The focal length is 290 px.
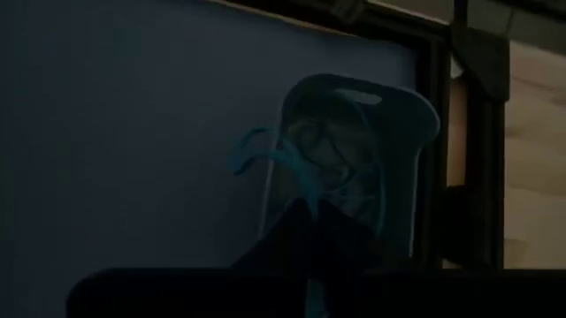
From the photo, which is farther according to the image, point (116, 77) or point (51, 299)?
point (116, 77)

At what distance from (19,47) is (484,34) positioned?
37.1cm

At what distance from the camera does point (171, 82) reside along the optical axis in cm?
22.0

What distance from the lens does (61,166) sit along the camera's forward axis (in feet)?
0.642

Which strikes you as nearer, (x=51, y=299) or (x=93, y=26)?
(x=51, y=299)

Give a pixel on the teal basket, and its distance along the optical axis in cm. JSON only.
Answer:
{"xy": [354, 177], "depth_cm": 22.7}

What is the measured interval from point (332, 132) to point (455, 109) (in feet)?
0.390

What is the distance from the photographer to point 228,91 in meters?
0.227

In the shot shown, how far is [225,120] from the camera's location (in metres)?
0.223

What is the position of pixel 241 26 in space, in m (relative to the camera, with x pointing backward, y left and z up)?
(-0.239, 0.036, 0.113)

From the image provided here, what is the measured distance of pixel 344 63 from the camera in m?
0.252

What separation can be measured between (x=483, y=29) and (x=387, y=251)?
0.296m

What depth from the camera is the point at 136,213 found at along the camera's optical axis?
0.200 m

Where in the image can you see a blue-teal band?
(299, 169)

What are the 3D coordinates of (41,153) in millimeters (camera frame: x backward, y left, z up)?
(-195, 167, 6)

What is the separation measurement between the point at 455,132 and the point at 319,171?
0.132 metres

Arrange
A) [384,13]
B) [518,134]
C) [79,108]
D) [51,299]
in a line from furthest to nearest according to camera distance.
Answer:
[518,134] > [384,13] > [79,108] > [51,299]

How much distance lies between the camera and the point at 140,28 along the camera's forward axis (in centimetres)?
22.2

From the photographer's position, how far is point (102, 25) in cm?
21.7
